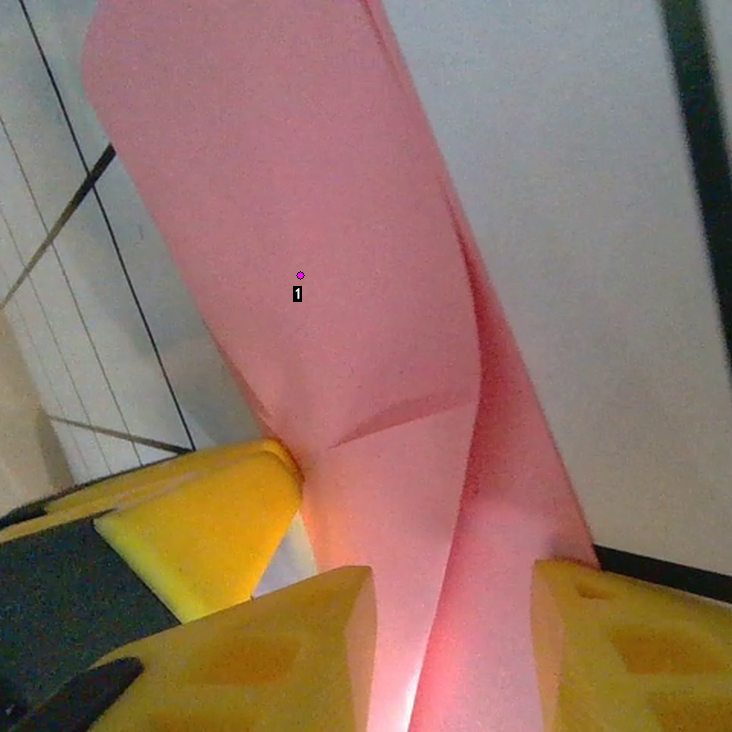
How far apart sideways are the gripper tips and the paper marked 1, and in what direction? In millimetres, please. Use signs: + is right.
-29
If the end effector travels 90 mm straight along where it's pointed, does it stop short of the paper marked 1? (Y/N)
N
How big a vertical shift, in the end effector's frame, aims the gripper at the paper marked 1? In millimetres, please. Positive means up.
37
